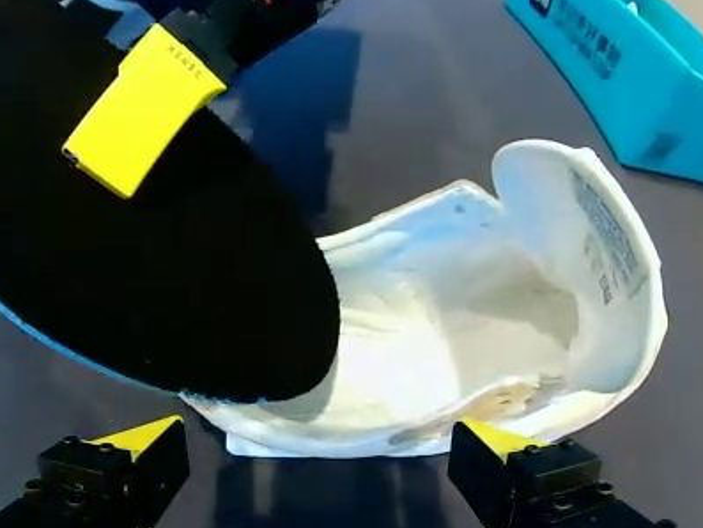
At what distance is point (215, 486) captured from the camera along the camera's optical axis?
0.176m

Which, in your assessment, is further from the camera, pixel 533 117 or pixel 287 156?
pixel 533 117

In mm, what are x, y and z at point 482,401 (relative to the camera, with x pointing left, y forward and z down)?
(-42, 106, 42)

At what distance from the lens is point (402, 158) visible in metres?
0.288

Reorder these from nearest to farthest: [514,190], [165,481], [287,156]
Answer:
[165,481], [514,190], [287,156]

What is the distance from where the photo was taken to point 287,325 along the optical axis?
0.109 metres

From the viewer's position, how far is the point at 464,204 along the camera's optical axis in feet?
0.427

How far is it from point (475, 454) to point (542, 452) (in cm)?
2.1

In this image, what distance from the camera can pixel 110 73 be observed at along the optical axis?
73mm

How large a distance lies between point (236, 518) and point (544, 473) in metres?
0.180

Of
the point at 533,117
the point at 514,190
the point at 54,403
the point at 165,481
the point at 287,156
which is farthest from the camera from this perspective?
the point at 533,117

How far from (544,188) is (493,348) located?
0.425ft

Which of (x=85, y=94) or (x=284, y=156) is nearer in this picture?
(x=85, y=94)

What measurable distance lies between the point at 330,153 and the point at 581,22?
0.351 meters

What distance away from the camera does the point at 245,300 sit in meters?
0.098

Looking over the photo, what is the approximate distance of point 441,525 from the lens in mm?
170

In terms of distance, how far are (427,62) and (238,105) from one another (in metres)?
0.205

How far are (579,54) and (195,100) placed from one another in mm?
449

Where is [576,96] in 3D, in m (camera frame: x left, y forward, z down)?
(-0.273, 0.356, -0.203)

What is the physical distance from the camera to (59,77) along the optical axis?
6.0 cm

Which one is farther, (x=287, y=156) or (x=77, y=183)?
(x=287, y=156)

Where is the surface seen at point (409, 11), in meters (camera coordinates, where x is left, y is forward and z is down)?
(-0.087, 0.424, -0.348)

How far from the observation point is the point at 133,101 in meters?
0.070
